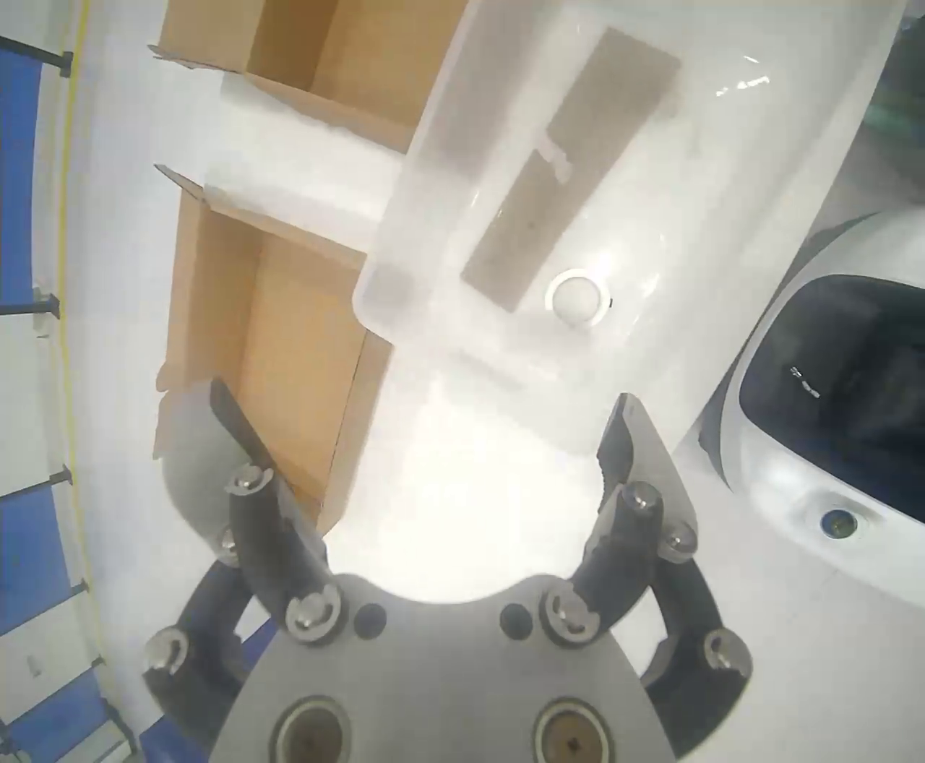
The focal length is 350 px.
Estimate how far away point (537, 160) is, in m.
0.272
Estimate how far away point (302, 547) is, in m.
0.075
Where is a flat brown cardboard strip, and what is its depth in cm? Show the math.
Location: (571, 159)
Endpoints: (537, 151), (596, 187)
Span in the image = √((596 - 537)² + (187 - 151)²) = 69 px
Physical span ≈ 5.6 cm
Distance = focal length · physical span / span in the image = 350 · 5.6 / 69 = 28.4 cm
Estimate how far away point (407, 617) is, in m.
0.061
